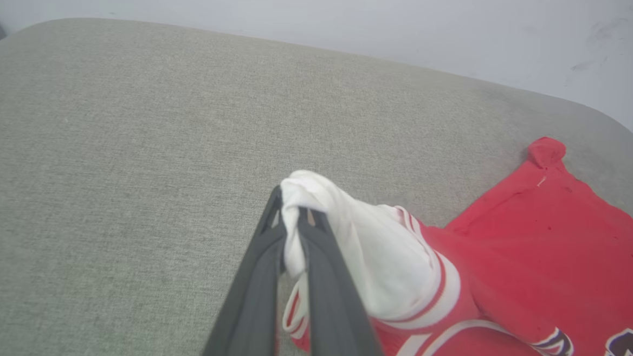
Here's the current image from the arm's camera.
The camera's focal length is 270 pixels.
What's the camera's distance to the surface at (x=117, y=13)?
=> 20.4 inches
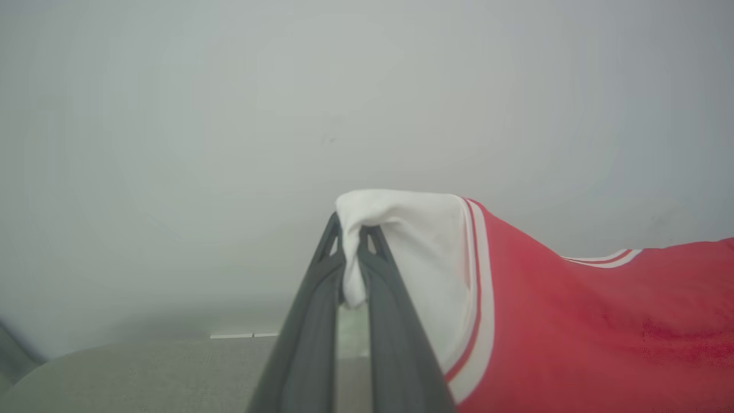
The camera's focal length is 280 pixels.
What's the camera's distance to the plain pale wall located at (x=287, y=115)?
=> 15.5 inches
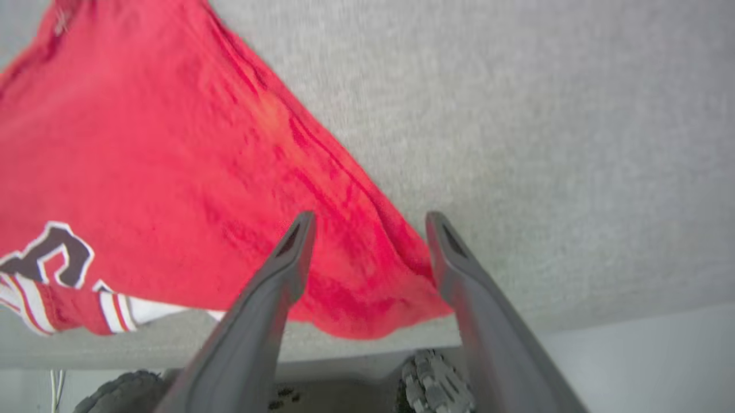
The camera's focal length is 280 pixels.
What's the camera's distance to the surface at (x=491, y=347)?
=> 2.4 inches
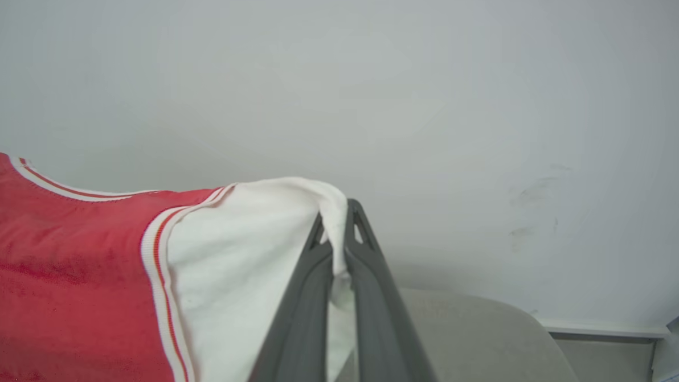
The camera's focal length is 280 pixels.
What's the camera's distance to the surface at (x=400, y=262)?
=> 23.5 inches
